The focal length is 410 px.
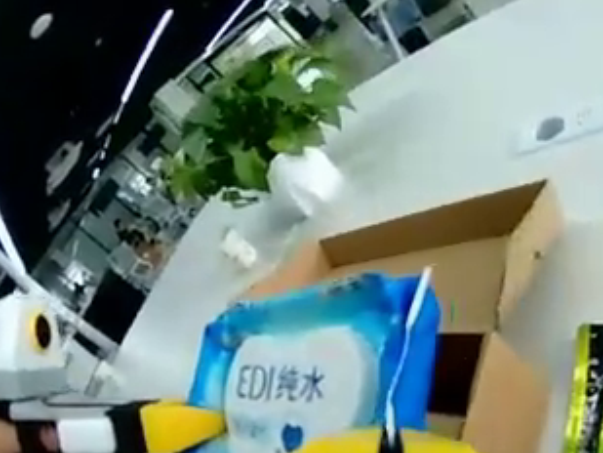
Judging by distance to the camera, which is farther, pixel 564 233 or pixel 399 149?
pixel 399 149

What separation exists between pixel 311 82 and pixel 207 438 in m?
0.570

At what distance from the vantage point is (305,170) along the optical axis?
0.732 meters

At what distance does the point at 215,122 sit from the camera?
23.30 inches

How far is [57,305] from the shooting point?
183.6 centimetres

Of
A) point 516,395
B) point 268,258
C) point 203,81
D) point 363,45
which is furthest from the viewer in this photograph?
point 203,81

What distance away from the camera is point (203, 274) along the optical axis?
111.8 centimetres

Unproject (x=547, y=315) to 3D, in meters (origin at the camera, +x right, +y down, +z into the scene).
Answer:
(0.182, 0.068, 0.263)

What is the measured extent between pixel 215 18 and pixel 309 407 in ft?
23.748

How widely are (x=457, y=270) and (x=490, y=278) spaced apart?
41mm

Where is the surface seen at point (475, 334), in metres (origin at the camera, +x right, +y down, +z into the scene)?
(0.094, 0.061, 0.207)

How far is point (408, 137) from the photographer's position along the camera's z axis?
2.208 ft

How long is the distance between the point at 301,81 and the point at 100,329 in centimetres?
239.9

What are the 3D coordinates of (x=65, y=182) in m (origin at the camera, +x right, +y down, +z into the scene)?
(-4.083, -0.746, 6.168)

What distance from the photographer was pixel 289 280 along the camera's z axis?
48.5 centimetres

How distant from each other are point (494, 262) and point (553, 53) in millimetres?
399

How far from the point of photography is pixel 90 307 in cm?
246.5

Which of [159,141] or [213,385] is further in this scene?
[159,141]

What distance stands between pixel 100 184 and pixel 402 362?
7338 millimetres

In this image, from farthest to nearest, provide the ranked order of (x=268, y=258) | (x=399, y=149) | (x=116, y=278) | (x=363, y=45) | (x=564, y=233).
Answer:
(x=363, y=45)
(x=116, y=278)
(x=268, y=258)
(x=399, y=149)
(x=564, y=233)

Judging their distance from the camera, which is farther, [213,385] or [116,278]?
[116,278]

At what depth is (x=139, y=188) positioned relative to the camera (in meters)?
6.707

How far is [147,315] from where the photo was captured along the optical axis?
4.687 feet
